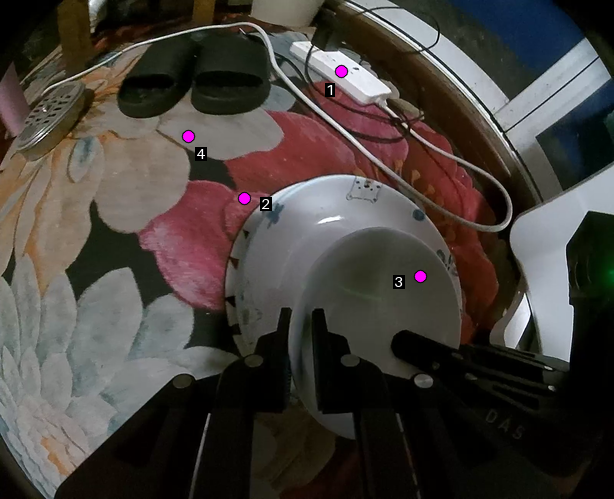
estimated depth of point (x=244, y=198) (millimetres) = 208
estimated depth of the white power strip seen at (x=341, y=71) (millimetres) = 288
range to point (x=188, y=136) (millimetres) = 208
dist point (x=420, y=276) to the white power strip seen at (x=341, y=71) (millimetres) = 342
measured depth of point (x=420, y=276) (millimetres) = 132
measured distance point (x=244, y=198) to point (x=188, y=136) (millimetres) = 103
